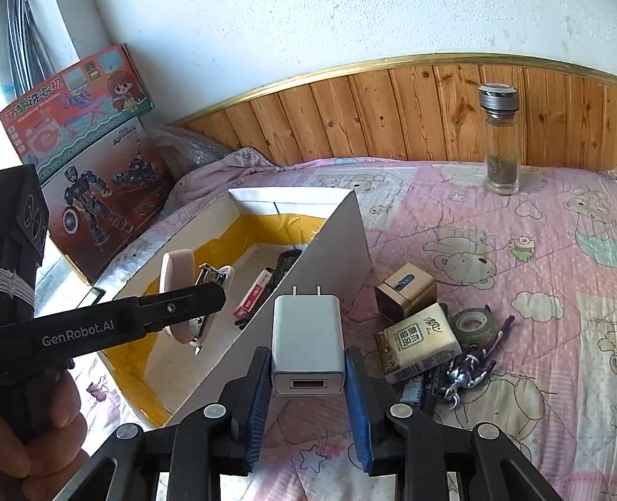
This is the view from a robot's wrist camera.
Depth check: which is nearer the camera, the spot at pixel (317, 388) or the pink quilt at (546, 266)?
the spot at pixel (317, 388)
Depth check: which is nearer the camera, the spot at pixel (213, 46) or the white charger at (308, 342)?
the white charger at (308, 342)
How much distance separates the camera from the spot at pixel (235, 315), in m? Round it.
0.38 meters
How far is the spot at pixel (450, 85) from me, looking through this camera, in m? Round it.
0.46 meters
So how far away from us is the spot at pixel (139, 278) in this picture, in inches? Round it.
14 inches
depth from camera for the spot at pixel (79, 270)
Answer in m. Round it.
0.64 meters
